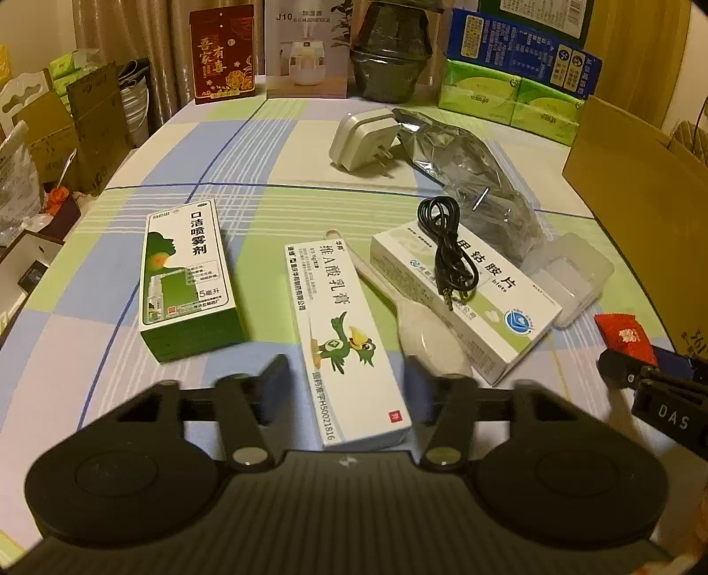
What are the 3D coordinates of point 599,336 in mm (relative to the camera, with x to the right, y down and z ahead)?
(187, 40, 193)

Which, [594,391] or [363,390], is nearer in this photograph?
[363,390]

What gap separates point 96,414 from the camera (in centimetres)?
13.3

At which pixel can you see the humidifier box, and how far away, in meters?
(305, 49), 0.404 meters

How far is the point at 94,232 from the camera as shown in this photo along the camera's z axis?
236mm

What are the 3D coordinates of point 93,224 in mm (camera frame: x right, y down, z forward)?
(-243, -55, 244)

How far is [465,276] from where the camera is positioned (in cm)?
18.0

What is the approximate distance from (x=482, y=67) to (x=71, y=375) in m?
0.608

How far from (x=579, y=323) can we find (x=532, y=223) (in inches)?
3.32

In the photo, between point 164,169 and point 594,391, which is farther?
point 164,169

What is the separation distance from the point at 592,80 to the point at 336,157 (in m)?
0.479

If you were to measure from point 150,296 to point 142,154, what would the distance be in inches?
11.29

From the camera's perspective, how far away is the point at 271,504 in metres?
0.047

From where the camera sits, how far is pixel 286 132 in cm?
37.3

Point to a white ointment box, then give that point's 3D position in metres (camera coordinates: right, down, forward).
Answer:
(348, 339), at (0.000, 0.026, 0.154)

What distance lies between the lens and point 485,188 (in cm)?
23.1

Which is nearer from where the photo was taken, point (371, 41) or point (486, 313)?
point (486, 313)

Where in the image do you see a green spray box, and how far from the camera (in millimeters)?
[186, 277], 169 millimeters

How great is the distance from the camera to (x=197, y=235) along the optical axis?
19.4cm

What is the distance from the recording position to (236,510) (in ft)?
0.146
